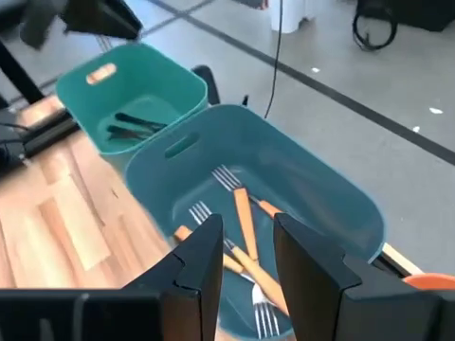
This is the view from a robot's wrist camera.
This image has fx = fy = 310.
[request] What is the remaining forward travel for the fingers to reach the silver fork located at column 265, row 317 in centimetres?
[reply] Close to 17.5 cm.
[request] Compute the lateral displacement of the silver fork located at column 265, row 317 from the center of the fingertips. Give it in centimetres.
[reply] 4.0 cm to the right, roughly.
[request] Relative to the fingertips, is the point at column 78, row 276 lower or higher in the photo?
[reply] In the photo, the point at column 78, row 276 appears lower than the fingertips.
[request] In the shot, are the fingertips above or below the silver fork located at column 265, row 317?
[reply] In the shot, the fingertips are above the silver fork located at column 265, row 317.
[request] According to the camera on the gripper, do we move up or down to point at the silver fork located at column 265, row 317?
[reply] Down, toward the silver fork located at column 265, row 317.
